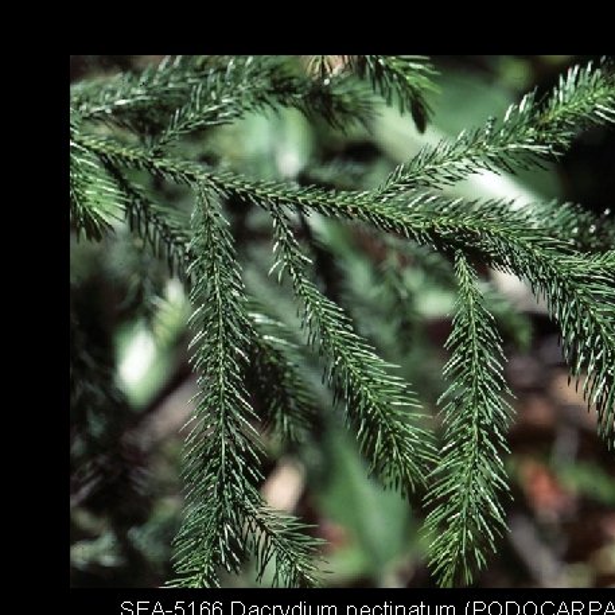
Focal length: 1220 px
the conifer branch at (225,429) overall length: 14.0 centimetres
